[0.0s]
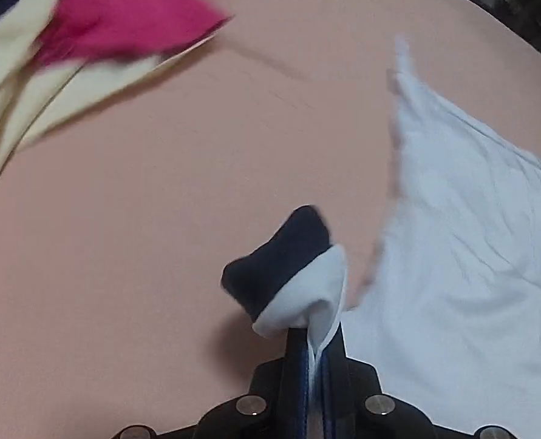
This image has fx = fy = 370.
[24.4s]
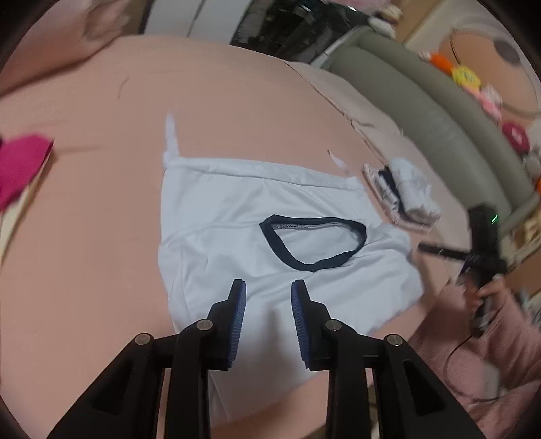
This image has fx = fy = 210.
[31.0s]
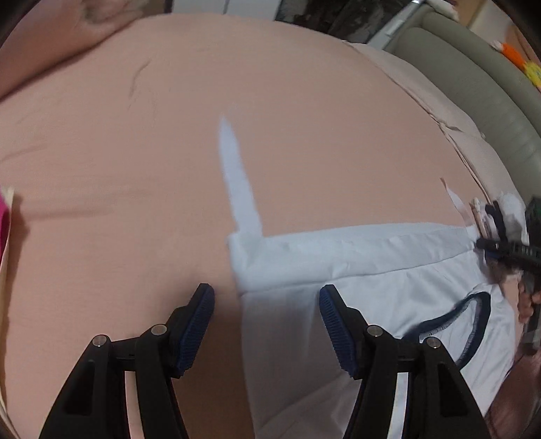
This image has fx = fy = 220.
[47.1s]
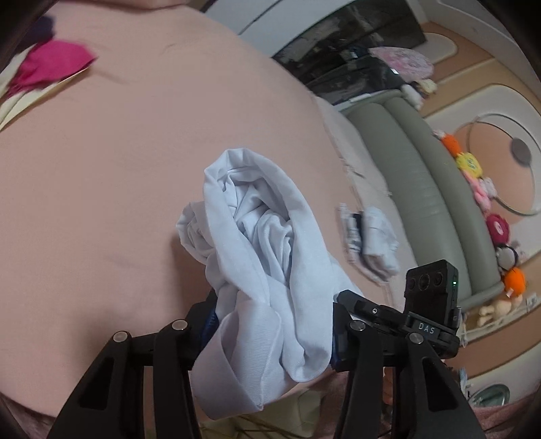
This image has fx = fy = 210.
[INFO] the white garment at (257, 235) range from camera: 0.092 m
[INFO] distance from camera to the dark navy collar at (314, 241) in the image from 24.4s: 0.259 m
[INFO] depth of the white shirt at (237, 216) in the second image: 0.230 m
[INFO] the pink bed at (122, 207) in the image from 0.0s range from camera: 0.206 m
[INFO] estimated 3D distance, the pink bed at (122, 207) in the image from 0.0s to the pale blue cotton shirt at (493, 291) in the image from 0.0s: 0.281 m
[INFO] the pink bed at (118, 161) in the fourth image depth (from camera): 0.167 m
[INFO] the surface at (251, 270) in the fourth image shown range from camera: 0.079 m
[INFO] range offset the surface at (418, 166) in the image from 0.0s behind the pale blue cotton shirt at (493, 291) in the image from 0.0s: 0.051 m
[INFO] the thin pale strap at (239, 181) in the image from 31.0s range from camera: 0.167 m
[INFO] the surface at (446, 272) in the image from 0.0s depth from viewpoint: 0.256 m
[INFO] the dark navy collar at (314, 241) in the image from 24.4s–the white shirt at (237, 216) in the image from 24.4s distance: 0.102 m
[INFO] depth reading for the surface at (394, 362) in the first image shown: 0.201 m
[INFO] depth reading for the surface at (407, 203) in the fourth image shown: 0.916 m
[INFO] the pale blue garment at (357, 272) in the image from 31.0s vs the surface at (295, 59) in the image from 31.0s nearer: the pale blue garment at (357, 272) in the image from 31.0s
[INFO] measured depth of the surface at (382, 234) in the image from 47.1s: 0.480 m
